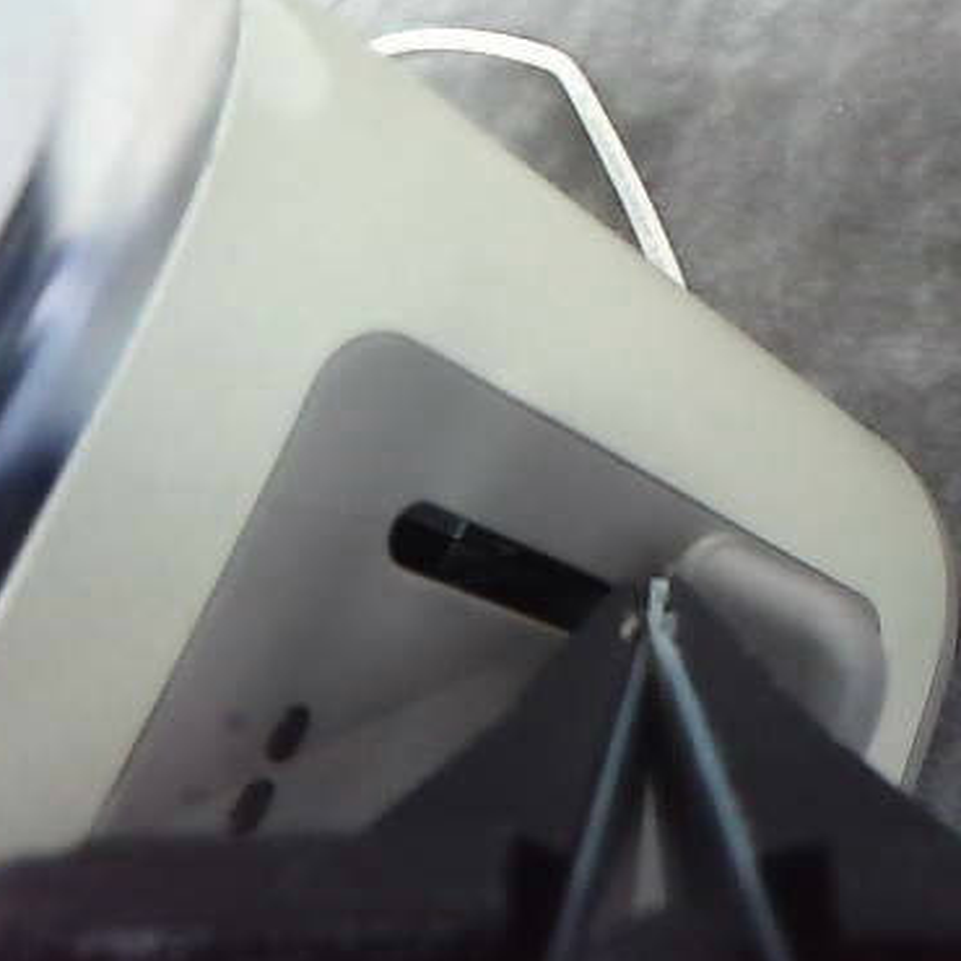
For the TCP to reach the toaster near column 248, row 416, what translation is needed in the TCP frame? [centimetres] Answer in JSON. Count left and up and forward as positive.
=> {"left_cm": 3.6, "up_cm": 3.2, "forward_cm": -0.9}
